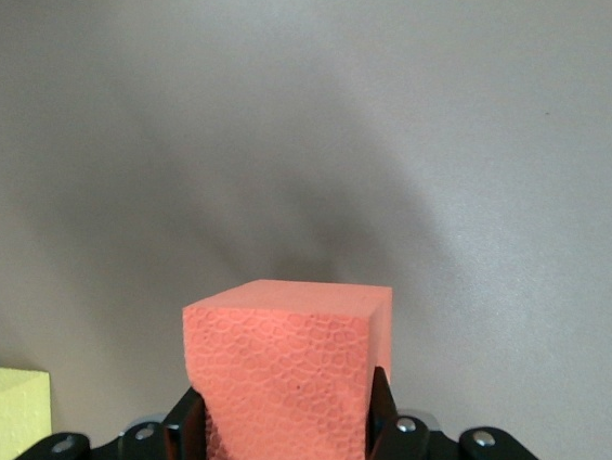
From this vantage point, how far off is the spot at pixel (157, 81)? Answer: It's 322 millimetres away.
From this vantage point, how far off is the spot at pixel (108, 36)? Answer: It's 331 millimetres away.
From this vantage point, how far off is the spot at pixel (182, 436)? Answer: It's 119 millimetres away.
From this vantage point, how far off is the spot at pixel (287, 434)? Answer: It's 121 millimetres away.
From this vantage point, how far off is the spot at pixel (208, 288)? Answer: It's 319 millimetres away.
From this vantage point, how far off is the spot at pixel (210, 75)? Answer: It's 311 millimetres away.
